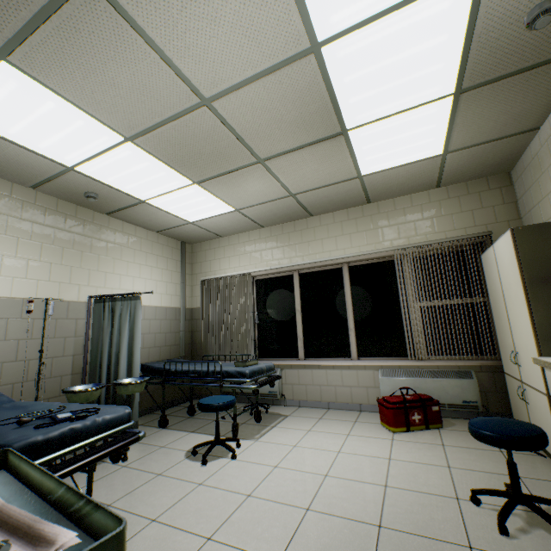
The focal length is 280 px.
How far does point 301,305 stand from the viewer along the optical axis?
16.8ft

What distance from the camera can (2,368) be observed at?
315 cm

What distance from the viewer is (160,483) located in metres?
2.49

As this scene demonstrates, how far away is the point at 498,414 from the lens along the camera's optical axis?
3.53 metres

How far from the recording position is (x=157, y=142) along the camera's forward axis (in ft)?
9.46

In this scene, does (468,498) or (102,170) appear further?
(102,170)

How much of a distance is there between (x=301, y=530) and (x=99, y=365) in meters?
3.14

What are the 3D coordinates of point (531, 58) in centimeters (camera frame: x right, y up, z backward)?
(202, 171, -217)

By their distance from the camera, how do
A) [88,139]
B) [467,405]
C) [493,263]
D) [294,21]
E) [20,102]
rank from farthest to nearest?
1. [467,405]
2. [493,263]
3. [88,139]
4. [20,102]
5. [294,21]

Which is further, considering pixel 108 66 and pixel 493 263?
pixel 493 263

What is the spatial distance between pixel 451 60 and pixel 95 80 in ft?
9.15

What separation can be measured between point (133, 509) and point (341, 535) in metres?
1.58

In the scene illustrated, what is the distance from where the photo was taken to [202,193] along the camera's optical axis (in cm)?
398

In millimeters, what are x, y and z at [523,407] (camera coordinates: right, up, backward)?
(2613, -1395, -2908)

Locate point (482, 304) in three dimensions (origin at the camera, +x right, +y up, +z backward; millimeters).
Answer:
(2760, -384, -3672)

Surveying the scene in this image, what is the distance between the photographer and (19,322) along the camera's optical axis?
11.0 feet

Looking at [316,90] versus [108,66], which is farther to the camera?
[316,90]

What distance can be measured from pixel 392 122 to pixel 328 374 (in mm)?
3647

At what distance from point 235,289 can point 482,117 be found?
14.4 ft

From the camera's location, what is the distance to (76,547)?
650 millimetres

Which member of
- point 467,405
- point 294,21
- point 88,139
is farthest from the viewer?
point 467,405

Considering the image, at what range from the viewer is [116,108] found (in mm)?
2434

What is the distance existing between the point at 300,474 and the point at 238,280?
361cm
